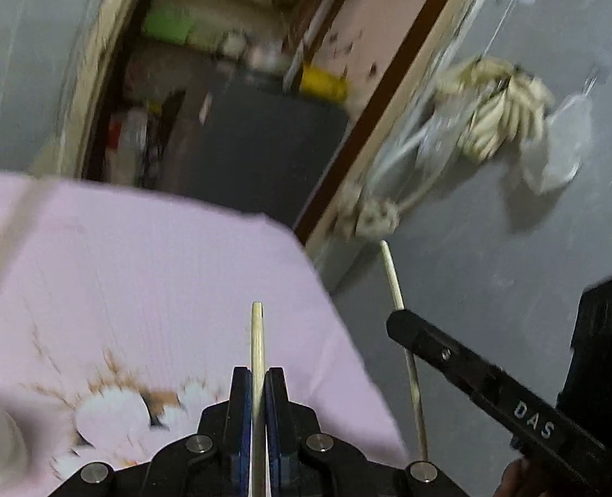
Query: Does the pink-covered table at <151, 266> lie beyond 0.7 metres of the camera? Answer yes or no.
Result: no
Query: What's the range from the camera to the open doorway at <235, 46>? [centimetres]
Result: That's 157.0 centimetres.
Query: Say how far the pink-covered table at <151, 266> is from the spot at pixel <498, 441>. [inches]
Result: It's about 28.0 inches.
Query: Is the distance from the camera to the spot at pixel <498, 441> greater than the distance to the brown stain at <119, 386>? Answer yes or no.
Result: yes
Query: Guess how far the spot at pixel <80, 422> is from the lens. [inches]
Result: The spot at pixel <80, 422> sits about 6.2 inches away.
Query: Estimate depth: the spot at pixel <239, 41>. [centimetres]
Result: It's 156.7 centimetres away.
